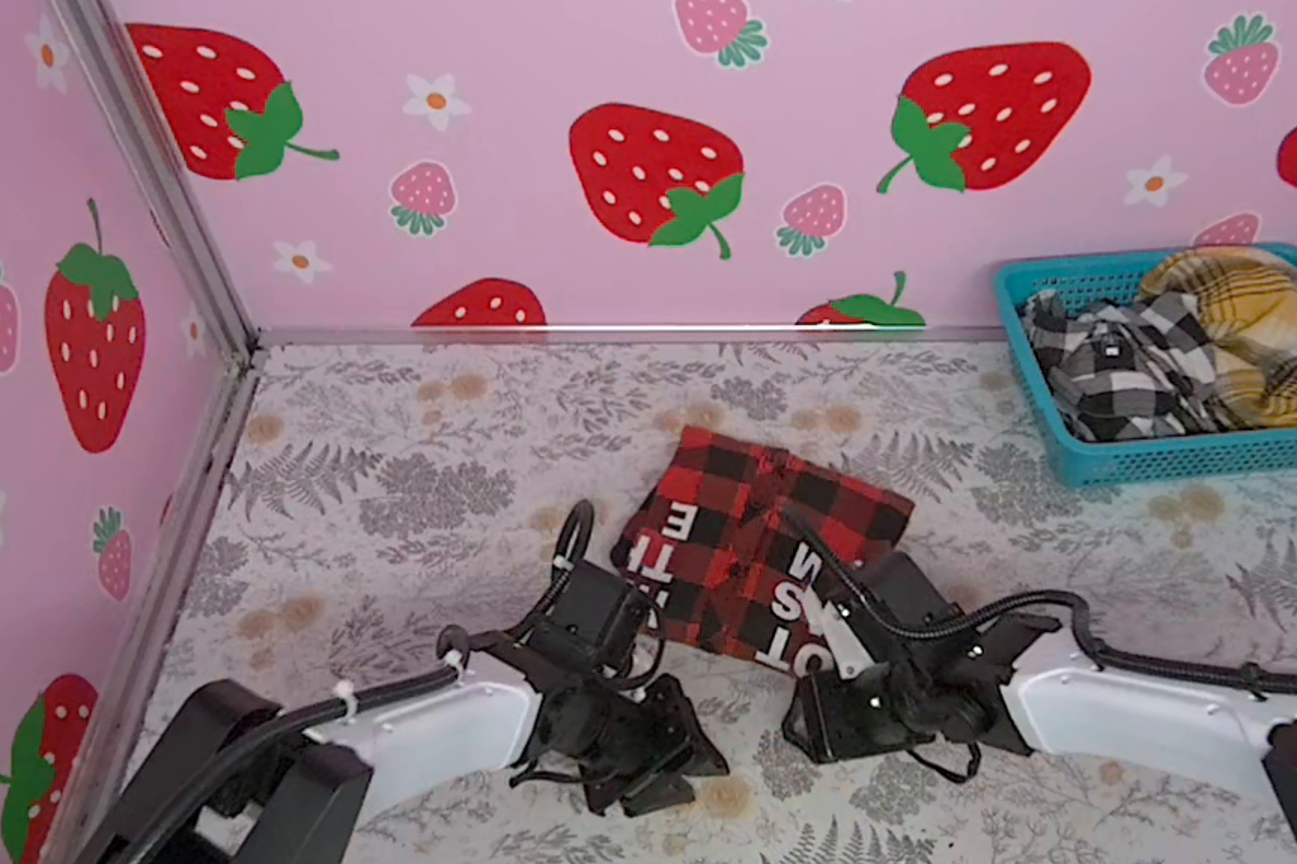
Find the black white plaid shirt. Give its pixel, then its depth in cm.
(1141, 368), 107.2 cm
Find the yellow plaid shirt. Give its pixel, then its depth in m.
(1273, 343), 1.084 m
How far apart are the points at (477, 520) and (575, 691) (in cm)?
41.1
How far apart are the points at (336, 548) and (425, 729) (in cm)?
53.3
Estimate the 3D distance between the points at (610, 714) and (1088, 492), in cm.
56.9
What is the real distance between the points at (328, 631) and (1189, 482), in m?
0.845
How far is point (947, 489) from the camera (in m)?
1.104
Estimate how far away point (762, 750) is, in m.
0.929
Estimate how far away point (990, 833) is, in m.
0.886
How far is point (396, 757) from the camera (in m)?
0.537
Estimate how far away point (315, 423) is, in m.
1.163
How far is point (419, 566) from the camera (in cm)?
104.9
